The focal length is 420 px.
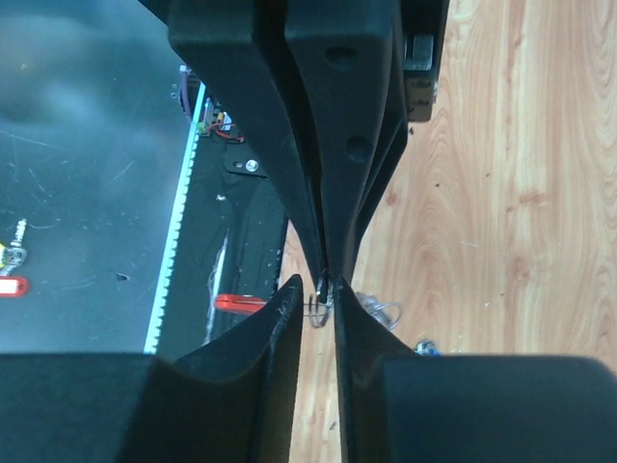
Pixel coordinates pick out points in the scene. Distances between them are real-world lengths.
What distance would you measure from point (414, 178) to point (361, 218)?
13.24 inches

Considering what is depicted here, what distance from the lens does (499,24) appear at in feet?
1.715

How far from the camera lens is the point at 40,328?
469mm

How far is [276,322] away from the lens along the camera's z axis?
9.9 cm

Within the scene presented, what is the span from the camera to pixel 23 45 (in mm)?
536

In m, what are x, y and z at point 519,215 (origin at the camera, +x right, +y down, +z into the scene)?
(0.250, -0.019, 0.475)

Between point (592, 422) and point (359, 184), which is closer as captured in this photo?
point (592, 422)

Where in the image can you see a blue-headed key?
(426, 347)

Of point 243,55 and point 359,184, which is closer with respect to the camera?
point 243,55

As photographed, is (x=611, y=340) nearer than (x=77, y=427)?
No

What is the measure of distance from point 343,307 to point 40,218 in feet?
1.632

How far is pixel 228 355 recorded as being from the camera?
0.255 feet

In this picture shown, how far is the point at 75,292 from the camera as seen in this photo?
0.475 metres

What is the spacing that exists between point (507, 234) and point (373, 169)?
384mm

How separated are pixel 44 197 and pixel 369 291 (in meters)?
0.390

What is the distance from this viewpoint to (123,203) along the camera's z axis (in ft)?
1.612

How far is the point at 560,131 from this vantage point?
0.493 metres

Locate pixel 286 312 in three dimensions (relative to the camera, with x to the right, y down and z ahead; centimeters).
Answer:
(-0.6, 2.2, 11.2)
